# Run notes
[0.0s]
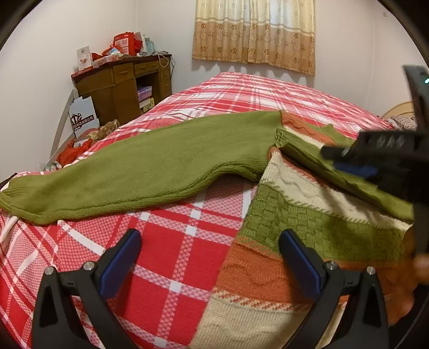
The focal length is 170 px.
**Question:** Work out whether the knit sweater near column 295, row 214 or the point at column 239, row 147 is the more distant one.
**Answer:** My answer is the point at column 239, row 147.

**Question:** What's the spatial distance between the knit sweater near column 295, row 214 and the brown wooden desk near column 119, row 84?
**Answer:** About 151.7 centimetres.

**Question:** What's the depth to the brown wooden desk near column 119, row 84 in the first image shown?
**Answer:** Around 108.1 centimetres.

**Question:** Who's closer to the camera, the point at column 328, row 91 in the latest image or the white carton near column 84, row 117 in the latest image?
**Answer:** The closer one is the white carton near column 84, row 117 in the latest image.

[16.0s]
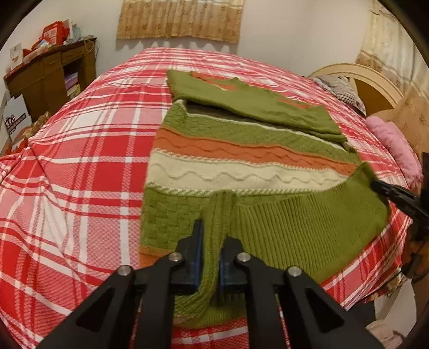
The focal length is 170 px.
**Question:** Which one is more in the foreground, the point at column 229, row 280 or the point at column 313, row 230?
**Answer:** The point at column 229, row 280, it seems.

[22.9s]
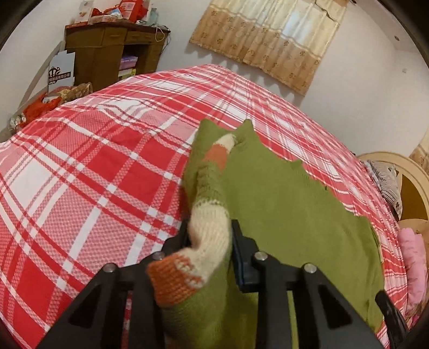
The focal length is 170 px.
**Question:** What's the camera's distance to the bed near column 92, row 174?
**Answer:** Estimated at 11.1 centimetres.

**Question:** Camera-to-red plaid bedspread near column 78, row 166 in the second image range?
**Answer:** About 12.7 centimetres.

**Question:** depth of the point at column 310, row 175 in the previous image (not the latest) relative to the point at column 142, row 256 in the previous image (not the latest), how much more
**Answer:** Depth difference is 9.6 centimetres.

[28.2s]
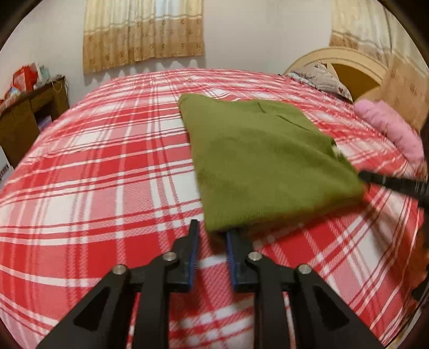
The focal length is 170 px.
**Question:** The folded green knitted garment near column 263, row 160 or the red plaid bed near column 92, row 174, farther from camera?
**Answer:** The red plaid bed is the farther one.

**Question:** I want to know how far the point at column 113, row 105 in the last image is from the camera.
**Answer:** It's 37.5 centimetres away.

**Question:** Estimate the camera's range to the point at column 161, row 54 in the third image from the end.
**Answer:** 65.1 centimetres or so.

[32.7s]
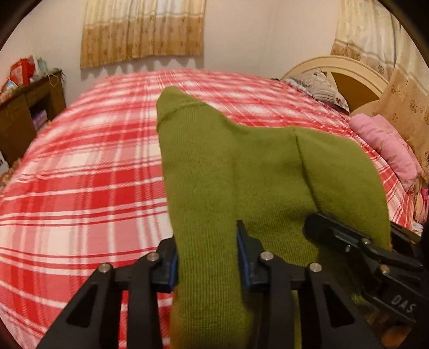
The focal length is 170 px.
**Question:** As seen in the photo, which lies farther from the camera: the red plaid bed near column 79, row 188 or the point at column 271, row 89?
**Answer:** The point at column 271, row 89 is deeper.

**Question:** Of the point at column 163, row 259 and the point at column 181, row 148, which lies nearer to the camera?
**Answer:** Pretty sure it's the point at column 163, row 259.

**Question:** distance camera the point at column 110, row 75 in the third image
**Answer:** Maybe 104.6 centimetres.

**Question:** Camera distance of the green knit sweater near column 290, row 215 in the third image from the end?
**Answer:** Approximately 16.6 centimetres.

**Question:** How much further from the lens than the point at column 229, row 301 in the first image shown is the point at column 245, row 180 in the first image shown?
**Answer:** It's 8.0 centimetres deeper.

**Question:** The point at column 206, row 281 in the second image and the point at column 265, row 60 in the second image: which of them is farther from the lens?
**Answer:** I'd go with the point at column 265, row 60 in the second image.

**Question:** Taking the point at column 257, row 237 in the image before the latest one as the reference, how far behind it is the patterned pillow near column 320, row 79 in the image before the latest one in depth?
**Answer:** 84.3 centimetres, approximately.

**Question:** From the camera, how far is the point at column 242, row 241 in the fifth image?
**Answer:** Depth: 8.8 centimetres.

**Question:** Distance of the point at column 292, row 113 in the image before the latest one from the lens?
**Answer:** About 25.3 centimetres from the camera.

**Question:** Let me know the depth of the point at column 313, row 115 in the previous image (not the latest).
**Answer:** Somewhere near 41.8 centimetres.

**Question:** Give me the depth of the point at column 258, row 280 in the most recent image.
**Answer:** Maybe 6.2 centimetres.

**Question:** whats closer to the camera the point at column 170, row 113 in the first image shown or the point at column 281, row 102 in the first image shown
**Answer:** The point at column 170, row 113 in the first image shown, by the look of it.

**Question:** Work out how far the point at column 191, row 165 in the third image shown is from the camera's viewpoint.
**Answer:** Maybe 14.6 centimetres.

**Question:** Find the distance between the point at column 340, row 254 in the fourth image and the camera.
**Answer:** The point at column 340, row 254 in the fourth image sits about 11.4 centimetres away.

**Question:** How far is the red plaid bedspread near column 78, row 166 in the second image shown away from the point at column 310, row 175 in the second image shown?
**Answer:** Close to 27.2 centimetres.

